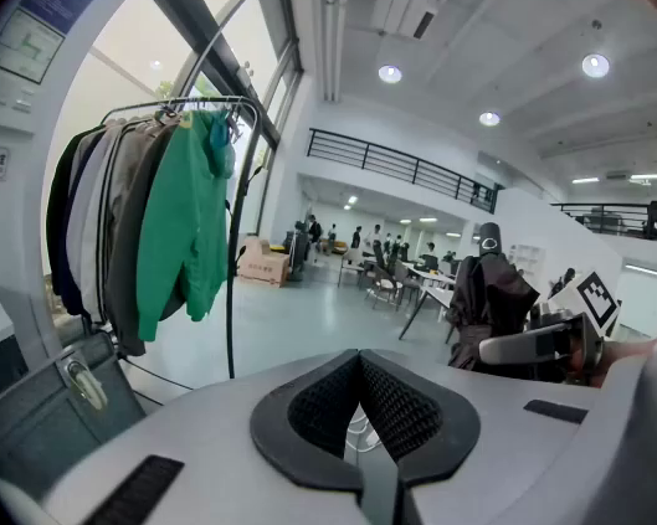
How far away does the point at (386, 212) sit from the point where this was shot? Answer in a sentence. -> The camera is separated from the point at (386, 212) by 5.2m.
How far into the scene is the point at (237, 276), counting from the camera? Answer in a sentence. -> The point at (237, 276) appears at a camera distance of 3.2m.
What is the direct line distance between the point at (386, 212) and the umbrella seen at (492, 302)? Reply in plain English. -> Straight-line distance, the point at (386, 212) to the umbrella seen at (492, 302): 5.5m.
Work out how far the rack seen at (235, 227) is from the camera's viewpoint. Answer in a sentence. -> The estimated depth of the rack seen at (235, 227) from the camera is 0.6m.
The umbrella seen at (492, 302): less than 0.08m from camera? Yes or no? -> No
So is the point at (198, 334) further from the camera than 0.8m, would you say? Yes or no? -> Yes
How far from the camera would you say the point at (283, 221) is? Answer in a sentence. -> In camera coordinates, the point at (283, 221) has a depth of 4.5m.
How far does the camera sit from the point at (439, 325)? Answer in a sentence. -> The estimated depth of the point at (439, 325) from the camera is 2.5m.
